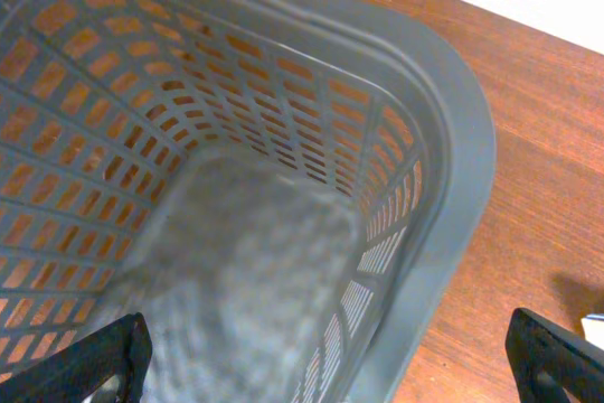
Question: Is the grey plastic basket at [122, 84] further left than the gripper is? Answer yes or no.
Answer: yes

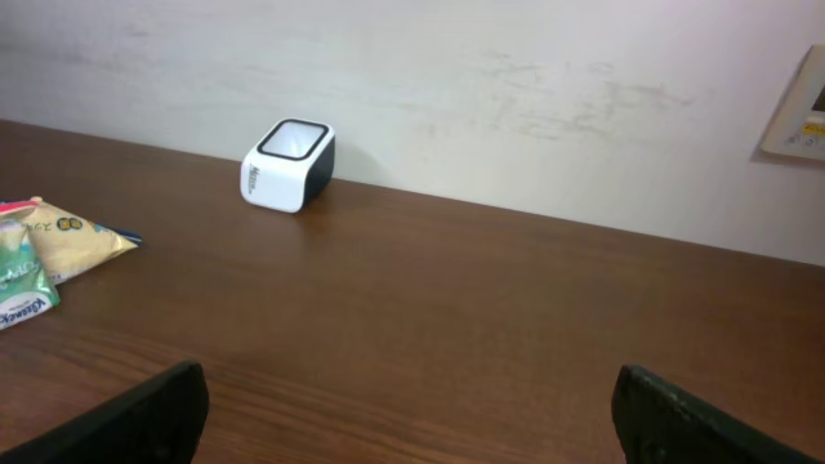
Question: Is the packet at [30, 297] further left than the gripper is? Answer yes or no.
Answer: yes

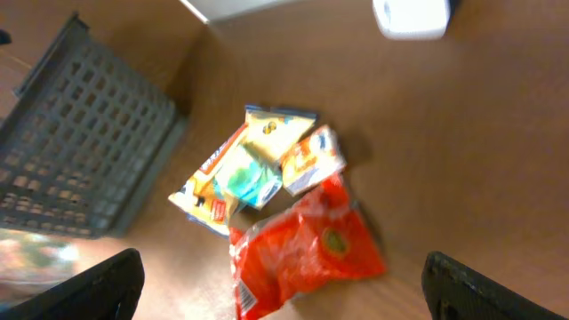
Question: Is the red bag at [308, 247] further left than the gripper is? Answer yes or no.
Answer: no

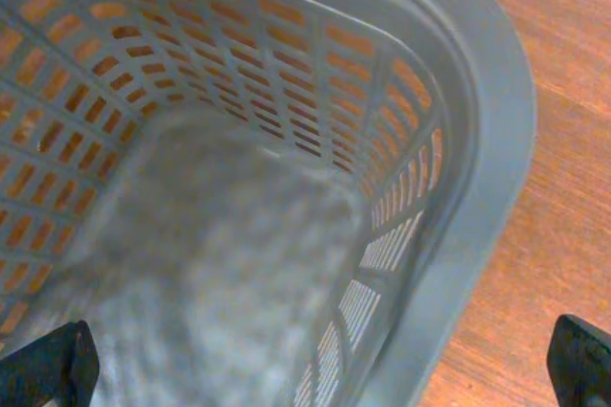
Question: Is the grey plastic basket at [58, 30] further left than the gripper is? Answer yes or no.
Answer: yes

